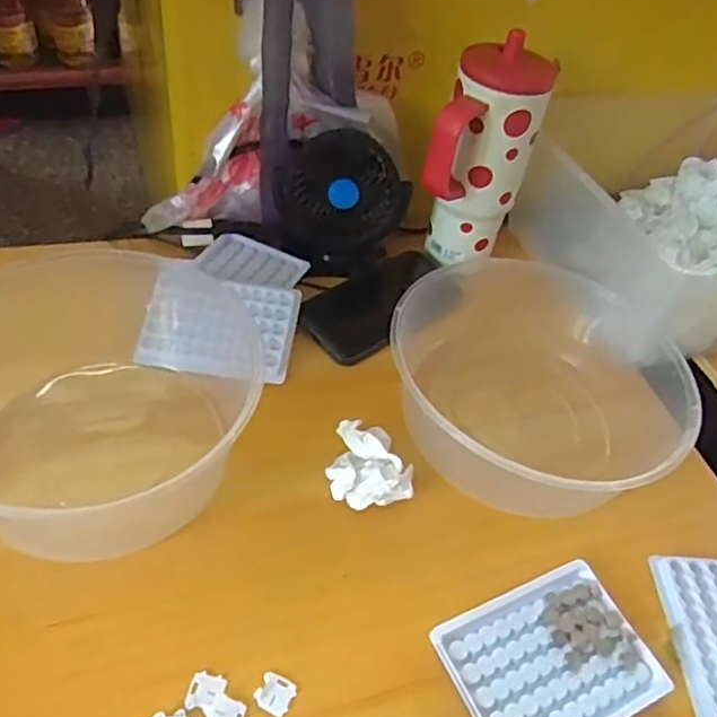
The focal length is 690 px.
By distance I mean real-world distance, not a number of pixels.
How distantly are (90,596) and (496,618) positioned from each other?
26.8 cm

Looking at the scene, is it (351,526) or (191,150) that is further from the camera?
(191,150)

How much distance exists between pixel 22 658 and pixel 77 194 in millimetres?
1543

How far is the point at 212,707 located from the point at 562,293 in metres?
0.446

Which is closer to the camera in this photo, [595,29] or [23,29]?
[595,29]

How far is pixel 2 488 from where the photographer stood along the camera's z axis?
1.638ft

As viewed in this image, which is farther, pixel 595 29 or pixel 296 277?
pixel 595 29

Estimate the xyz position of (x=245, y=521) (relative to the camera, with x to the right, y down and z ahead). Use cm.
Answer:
(-8.2, 11.8, 50.8)

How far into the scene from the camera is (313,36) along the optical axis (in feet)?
1.910

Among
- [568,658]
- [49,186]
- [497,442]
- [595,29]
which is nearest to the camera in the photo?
[568,658]

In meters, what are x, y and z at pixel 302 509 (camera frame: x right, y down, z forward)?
(-0.042, 0.112, 0.515)

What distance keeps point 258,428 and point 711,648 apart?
365mm

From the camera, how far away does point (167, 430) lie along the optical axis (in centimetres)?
54.5

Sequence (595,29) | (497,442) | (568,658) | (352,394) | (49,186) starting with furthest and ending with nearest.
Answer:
(49,186)
(595,29)
(497,442)
(352,394)
(568,658)

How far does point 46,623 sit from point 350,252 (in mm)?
412

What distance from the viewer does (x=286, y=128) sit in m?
0.634

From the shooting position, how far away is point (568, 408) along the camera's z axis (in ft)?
2.020

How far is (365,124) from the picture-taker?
0.626 metres

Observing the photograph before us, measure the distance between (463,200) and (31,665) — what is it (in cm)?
50.6

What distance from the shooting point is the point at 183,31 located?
57.7 centimetres

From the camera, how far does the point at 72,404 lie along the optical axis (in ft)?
1.821

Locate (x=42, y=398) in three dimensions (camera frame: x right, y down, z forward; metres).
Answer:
(-0.249, 0.031, 0.553)

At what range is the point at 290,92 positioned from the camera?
61.9 centimetres
